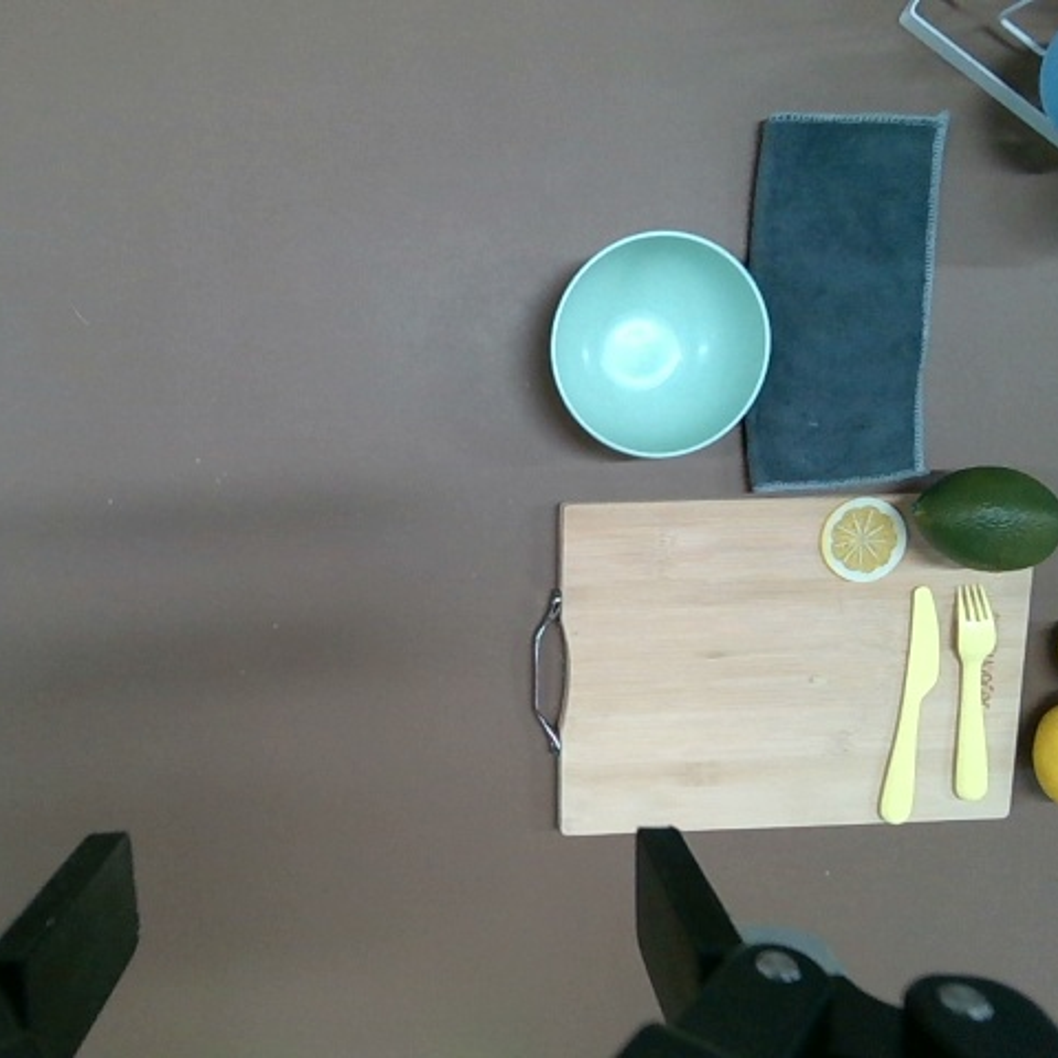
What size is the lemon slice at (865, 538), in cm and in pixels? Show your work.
True size ≈ 5.9 cm
Endpoints: (821, 538), (907, 538)
Apparent size = 907 - 821 = 86 px
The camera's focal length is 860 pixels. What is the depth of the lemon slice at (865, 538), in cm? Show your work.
Depth = focal length * true size / apparent size = 860 * 5.9 / 86 = 59.0 cm
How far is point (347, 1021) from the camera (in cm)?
62.9
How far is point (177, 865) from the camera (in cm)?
60.5
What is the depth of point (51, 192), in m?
0.531
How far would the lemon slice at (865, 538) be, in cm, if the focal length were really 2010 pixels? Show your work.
Depth = focal length * true size / apparent size = 2010 * 5.9 / 86 = 137.9 cm
